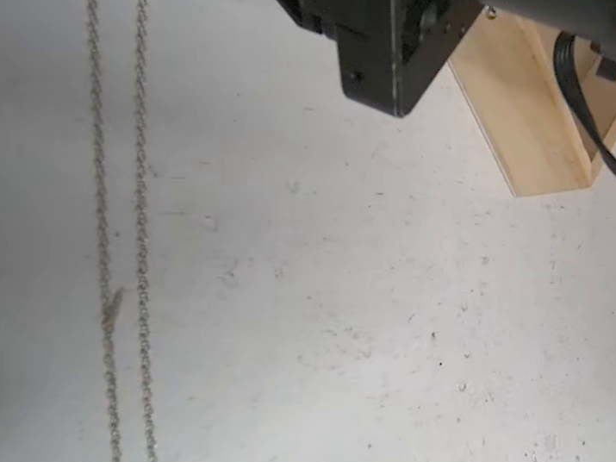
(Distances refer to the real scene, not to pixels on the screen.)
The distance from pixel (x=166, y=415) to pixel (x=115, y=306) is 2.8 cm.
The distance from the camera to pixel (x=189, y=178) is 16.4 cm.
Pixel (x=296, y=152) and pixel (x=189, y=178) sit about 3.4 cm from each other.
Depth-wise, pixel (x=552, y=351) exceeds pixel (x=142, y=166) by 9.3 cm.
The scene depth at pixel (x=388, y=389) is 19.4 cm.
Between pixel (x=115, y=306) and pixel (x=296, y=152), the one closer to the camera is pixel (x=115, y=306).
